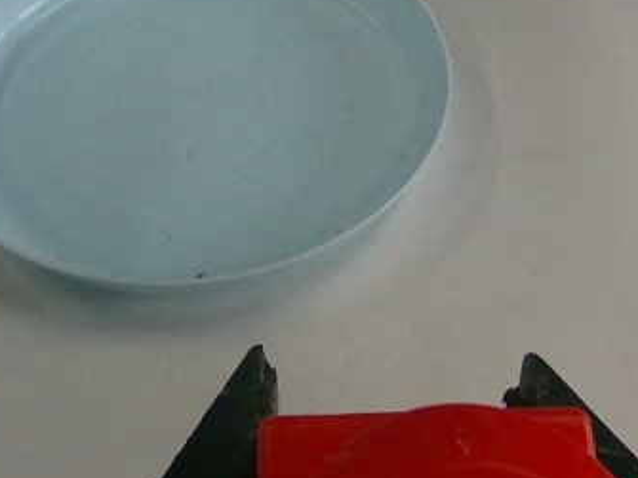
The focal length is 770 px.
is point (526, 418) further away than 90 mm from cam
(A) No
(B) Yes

A

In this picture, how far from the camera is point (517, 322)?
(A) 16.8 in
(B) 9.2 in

B

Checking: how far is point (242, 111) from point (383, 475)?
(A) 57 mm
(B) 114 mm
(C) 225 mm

C

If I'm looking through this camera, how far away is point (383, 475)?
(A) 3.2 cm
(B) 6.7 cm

B

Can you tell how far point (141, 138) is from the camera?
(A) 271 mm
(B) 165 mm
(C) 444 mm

A

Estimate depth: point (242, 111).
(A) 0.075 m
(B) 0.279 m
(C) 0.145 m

B

